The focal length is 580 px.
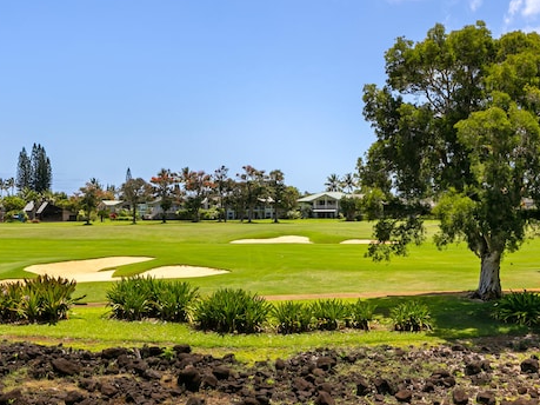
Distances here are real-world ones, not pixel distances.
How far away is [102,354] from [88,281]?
54.2 feet

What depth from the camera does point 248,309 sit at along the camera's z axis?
15.0 m

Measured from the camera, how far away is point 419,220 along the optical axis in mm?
21064

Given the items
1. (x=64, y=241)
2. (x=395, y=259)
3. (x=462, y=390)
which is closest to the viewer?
(x=462, y=390)

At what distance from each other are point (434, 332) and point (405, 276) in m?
15.1

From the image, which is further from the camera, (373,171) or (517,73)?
(373,171)

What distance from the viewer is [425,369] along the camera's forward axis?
39.2ft

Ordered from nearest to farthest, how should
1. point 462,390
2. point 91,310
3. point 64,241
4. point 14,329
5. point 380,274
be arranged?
point 462,390 → point 14,329 → point 91,310 → point 380,274 → point 64,241

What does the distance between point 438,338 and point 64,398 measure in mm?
9511

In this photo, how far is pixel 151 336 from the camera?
47.5 ft

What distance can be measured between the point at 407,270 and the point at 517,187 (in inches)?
670

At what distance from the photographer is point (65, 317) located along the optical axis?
16865mm

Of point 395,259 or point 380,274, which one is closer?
point 380,274

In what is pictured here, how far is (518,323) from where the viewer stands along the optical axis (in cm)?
1646

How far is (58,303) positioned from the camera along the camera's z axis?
1650 cm

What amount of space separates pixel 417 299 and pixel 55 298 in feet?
41.3

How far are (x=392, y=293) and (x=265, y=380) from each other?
14650 millimetres

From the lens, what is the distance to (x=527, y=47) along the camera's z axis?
1897 centimetres

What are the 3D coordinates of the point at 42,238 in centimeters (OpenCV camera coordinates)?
(-2437, 386, 6170)

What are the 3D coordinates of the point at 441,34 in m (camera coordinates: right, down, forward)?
(5.74, -5.62, 19.70)

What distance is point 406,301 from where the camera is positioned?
21.0m

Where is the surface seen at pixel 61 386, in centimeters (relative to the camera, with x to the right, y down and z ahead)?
(-357, 315, 989)

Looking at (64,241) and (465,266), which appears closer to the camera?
(465,266)
